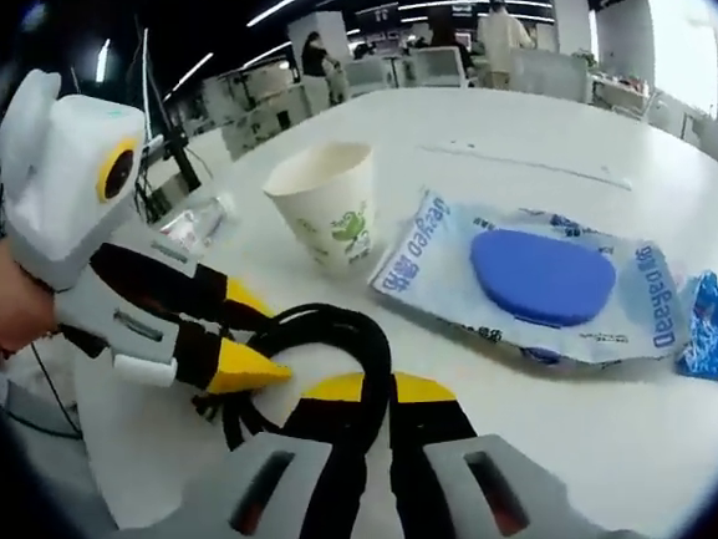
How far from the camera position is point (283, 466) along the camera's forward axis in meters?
0.053

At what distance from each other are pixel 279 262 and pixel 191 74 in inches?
209.80

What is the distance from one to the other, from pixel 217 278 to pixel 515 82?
1531 mm

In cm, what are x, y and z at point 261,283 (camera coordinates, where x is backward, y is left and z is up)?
(-21.2, 8.2, -1.2)

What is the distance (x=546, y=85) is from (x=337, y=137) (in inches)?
49.43

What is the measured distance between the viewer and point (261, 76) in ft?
12.125

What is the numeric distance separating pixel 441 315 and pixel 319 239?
3.36 inches

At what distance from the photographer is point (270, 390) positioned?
0.142 meters

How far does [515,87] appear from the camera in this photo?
3.090 ft

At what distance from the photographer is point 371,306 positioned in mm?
170

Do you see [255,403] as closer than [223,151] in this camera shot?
Yes

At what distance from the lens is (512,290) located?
0.135 m

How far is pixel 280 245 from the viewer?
0.242 meters

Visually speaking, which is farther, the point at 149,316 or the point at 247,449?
the point at 149,316

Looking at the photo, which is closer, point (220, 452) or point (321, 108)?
point (220, 452)

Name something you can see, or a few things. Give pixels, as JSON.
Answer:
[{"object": "cable", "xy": [334, 350]}]

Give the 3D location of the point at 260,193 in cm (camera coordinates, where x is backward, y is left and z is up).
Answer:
(-34.8, 14.2, 10.7)

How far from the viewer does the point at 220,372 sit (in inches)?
4.08
